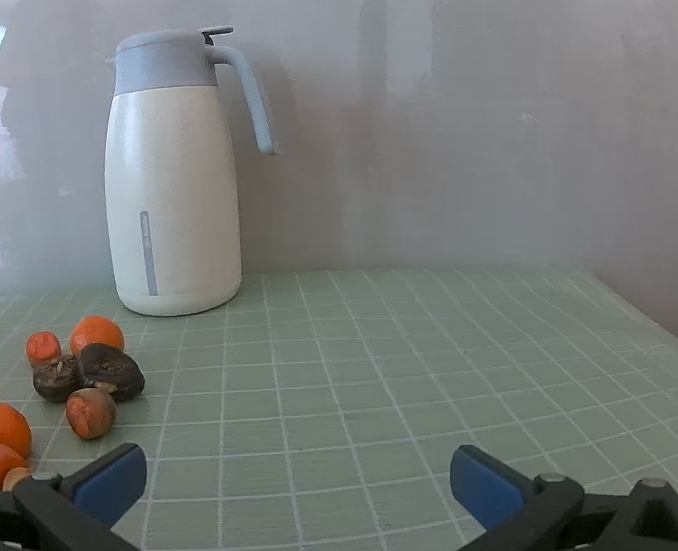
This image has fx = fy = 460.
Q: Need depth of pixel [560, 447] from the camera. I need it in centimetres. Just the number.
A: 24.7
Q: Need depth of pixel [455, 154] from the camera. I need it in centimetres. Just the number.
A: 54.7
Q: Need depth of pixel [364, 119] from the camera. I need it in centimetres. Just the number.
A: 51.9
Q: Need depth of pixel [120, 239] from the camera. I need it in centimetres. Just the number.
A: 39.6
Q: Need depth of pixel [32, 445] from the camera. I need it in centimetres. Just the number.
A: 22.9
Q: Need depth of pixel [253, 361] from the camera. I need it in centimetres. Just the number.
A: 34.2
